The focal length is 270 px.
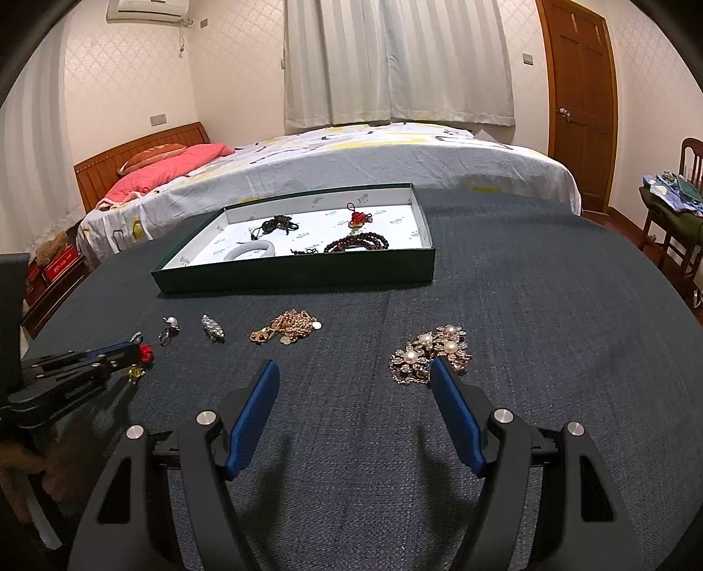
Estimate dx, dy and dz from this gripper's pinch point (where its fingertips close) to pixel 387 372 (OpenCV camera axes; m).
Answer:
(0.020, 0.013, 0.041)

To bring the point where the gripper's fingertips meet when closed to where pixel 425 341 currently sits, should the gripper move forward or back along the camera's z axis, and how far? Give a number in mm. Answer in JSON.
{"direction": "forward", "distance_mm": 48}

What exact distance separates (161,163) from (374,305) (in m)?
1.555

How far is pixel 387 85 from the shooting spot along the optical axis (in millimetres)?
1427

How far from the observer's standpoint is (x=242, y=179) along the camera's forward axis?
62.2 cm

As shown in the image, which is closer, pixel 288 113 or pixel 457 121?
pixel 457 121

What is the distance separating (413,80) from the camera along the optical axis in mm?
1353

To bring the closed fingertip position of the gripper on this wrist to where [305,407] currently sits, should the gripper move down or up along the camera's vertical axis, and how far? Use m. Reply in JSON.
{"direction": "down", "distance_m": 0.033}

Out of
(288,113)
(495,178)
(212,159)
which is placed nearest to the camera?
(495,178)

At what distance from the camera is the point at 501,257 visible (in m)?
0.259

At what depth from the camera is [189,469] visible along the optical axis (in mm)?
48

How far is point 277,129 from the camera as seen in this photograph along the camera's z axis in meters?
1.779

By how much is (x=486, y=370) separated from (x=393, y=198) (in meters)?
0.307

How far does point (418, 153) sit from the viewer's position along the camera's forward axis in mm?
521

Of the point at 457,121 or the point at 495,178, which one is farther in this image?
the point at 457,121

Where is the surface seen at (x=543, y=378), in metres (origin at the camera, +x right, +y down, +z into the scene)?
(0.126, 0.055, 0.143)

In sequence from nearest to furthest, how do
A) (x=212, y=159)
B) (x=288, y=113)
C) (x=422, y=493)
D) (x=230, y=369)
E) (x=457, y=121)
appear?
(x=422, y=493), (x=230, y=369), (x=212, y=159), (x=457, y=121), (x=288, y=113)

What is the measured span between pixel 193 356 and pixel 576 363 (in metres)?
0.306

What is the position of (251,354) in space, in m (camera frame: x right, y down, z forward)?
(-0.080, 0.045, 0.195)

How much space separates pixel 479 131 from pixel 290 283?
6.549ft

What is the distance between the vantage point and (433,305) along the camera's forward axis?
215mm

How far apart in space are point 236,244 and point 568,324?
1.347 ft

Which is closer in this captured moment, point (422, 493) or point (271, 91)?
point (422, 493)

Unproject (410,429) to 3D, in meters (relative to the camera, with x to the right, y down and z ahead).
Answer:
(0.031, 0.075, 0.136)

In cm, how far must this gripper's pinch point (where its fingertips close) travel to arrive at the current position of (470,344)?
9.4

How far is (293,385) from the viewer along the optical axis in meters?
0.170

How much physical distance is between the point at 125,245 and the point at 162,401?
1044 millimetres
